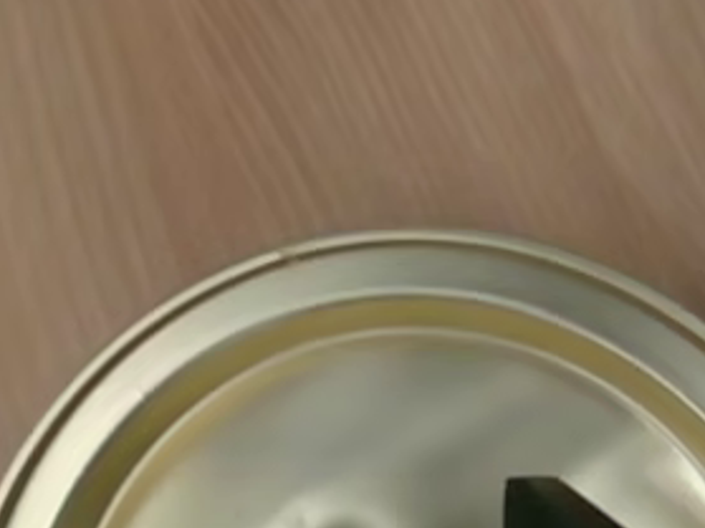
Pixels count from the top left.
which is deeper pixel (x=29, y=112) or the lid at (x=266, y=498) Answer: Pixel (x=29, y=112) is deeper.
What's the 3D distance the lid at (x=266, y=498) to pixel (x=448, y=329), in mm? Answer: 50 mm or so.
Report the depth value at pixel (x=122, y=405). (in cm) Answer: Estimated at 19.7 cm.
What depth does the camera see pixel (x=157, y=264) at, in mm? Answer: Pixel (x=157, y=264) sits about 283 mm away.
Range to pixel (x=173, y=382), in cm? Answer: I'd estimate 19.7 cm.
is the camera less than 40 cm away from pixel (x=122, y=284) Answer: yes
